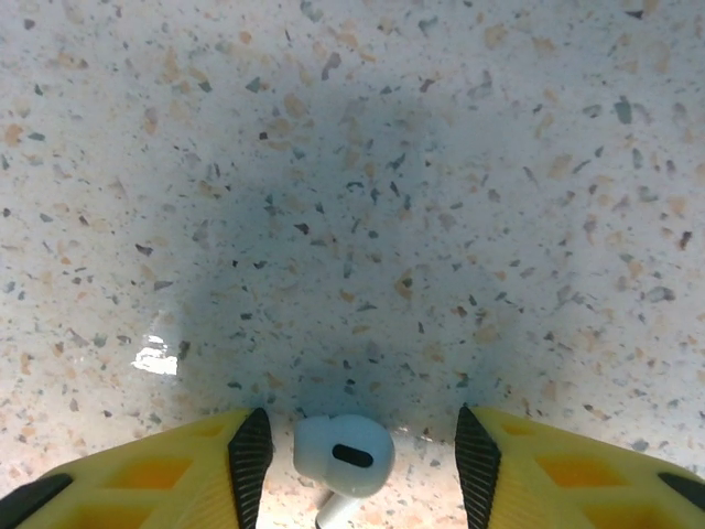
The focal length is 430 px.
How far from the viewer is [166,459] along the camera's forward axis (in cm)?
7.0

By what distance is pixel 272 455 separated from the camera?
0.097m

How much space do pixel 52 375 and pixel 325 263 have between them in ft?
0.202

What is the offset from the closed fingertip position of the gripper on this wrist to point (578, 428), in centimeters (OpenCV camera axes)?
(4.9, 0.1, 0.3)

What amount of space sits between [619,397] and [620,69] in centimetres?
6.7

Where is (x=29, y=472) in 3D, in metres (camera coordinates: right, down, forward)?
(-0.072, 0.045, 0.094)

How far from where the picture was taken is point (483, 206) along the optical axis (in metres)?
0.082

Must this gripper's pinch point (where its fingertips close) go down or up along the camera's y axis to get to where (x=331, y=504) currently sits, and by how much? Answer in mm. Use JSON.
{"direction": "down", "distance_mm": 18}

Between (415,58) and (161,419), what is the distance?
8.8cm

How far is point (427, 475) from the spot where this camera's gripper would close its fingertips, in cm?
2.0

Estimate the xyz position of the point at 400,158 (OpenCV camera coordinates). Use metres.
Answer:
(0.009, -0.020, 0.080)

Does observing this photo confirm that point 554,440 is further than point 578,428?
No

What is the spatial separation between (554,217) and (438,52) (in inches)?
1.49

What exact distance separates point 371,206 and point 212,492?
0.177ft

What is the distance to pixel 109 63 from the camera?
0.074m

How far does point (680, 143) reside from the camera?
80 millimetres

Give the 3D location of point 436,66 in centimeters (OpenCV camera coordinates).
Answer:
(1.5, -3.6, 7.6)

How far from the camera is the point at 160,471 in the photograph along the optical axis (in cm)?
7.1

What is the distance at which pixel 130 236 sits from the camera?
82 millimetres

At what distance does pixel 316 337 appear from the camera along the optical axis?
0.088 meters

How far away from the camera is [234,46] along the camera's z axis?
74 mm

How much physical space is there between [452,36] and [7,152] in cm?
8.2

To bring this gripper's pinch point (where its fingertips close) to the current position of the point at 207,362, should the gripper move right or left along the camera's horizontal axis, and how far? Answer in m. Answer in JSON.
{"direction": "left", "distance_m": 0.032}
